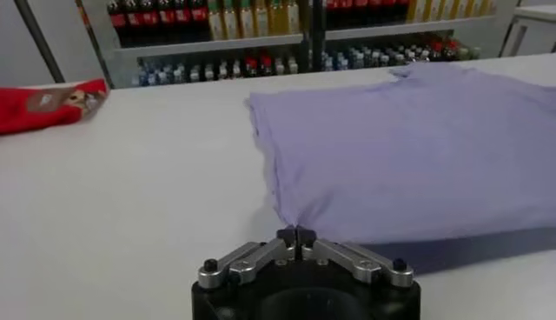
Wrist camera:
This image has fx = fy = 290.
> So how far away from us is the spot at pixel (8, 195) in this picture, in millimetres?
388
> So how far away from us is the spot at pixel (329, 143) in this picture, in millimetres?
438
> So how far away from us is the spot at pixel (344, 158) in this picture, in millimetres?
404
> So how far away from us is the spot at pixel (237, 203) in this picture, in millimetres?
354
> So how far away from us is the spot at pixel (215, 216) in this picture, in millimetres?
340
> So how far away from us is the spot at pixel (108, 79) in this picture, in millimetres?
1318
